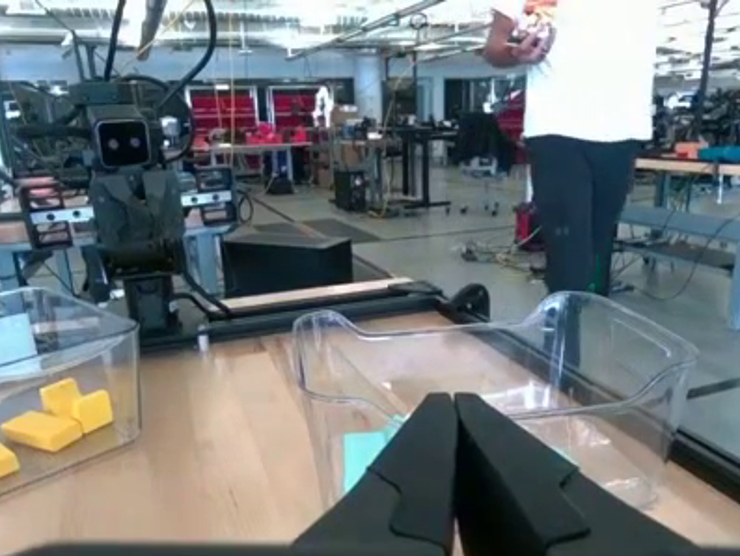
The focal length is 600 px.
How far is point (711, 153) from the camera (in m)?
3.143
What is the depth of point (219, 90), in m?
5.004
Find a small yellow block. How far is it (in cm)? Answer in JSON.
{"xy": [38, 430], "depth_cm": 43.2}
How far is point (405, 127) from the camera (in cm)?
525.5
